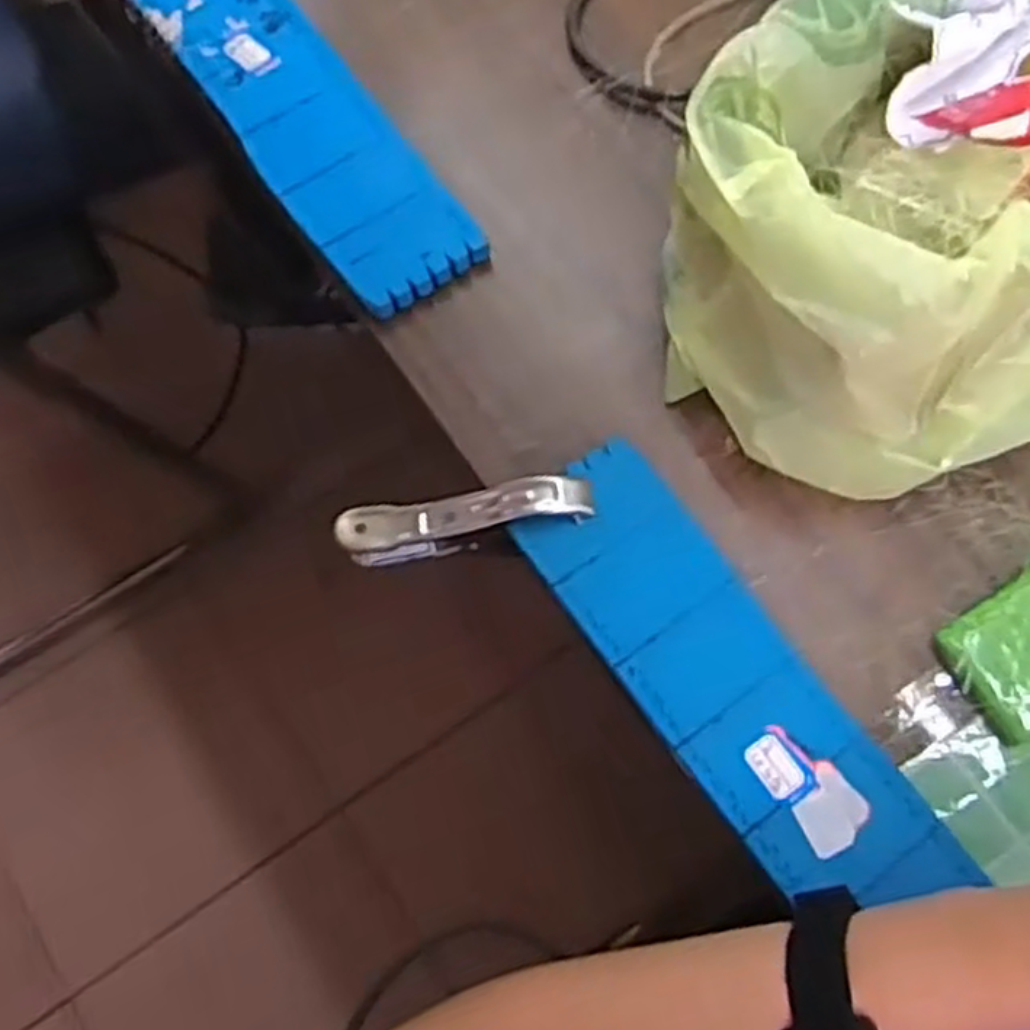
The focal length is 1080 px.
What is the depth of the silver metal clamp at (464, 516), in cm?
49.6
